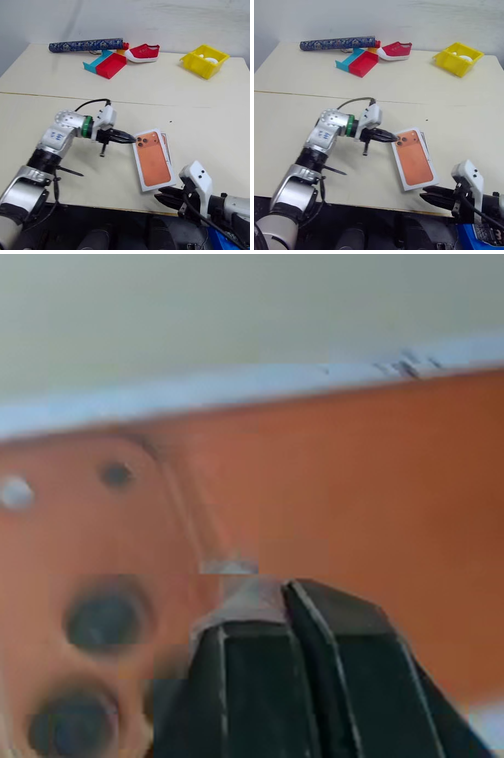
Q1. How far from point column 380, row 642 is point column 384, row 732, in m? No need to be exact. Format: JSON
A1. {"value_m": 0.01}

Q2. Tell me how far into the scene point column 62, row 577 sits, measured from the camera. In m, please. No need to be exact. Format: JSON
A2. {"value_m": 0.16}

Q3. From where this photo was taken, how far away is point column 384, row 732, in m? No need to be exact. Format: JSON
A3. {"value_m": 0.07}

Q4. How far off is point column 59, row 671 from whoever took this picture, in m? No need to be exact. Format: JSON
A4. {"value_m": 0.14}

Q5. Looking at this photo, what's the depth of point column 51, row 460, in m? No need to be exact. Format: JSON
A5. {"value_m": 0.17}

